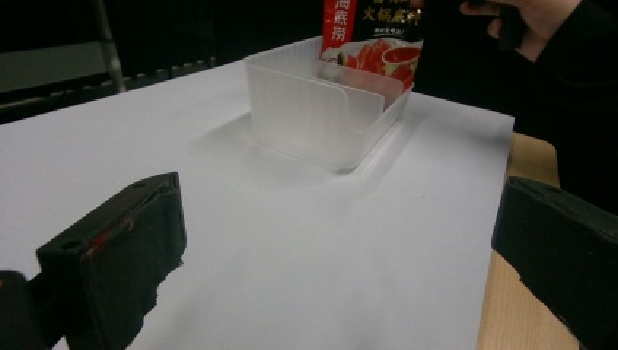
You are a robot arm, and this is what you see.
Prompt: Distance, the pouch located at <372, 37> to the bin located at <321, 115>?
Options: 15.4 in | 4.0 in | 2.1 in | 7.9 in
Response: 7.9 in

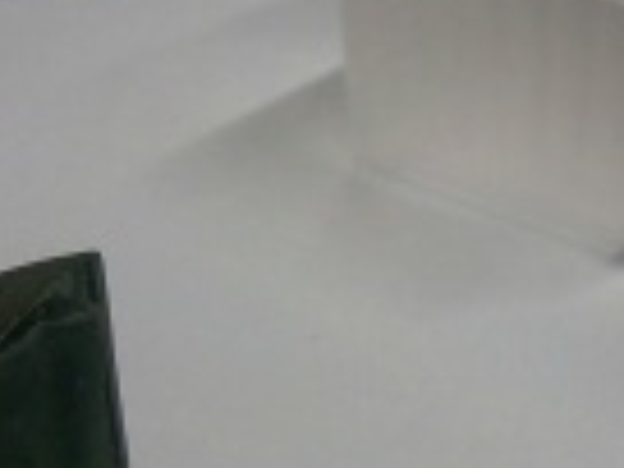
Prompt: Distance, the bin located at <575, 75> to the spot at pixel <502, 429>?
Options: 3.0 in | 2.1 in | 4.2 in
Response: 4.2 in

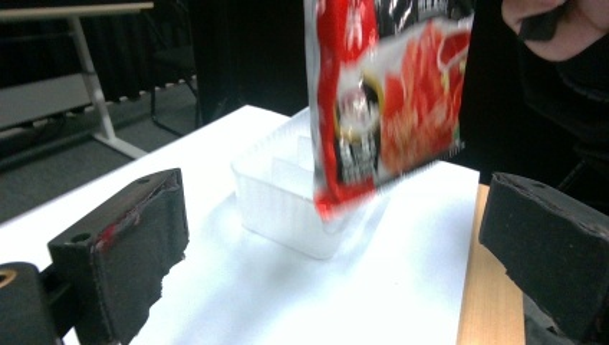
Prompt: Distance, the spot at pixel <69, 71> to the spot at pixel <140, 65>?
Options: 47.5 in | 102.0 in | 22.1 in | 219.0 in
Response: 22.1 in

